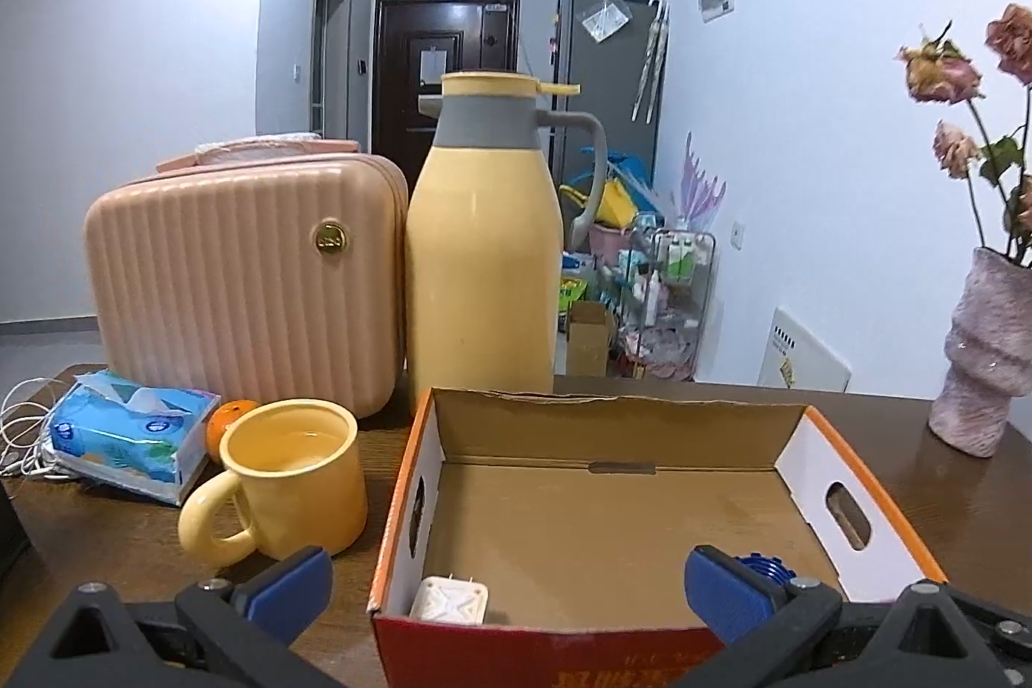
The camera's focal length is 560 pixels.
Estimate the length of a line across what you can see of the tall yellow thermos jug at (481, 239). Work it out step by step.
Actual span ≈ 13.2 cm
Edge pixels: (406, 232), (561, 248)
Span in the image = √((561 − 406)² + (248 − 232)²) = 156 px
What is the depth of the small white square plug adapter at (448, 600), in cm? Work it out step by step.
Actual span ≈ 4.0 cm
Edge pixels: (414, 597), (487, 605)
Span in the image = √((487 − 414)² + (605 − 597)²) = 73 px
Distance from the camera = focal length × actual span ÷ span in the image = 560 × 4.0 ÷ 73 = 30.7 cm
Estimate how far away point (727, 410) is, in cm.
43.9
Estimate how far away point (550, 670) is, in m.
0.25
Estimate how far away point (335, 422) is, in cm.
38.6
